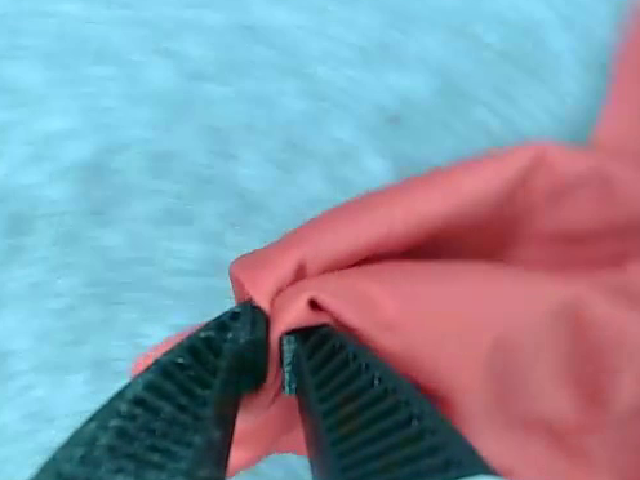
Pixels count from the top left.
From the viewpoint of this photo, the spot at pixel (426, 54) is 24cm away.
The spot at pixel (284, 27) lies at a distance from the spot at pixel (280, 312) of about 15cm.
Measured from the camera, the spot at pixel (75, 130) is 24cm away.
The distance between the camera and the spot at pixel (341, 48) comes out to 24cm.
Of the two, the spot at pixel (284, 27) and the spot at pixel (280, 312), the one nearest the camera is the spot at pixel (280, 312).
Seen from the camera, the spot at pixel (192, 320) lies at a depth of 24cm.
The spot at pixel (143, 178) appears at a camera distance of 24cm.
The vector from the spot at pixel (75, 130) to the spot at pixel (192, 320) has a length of 9cm.
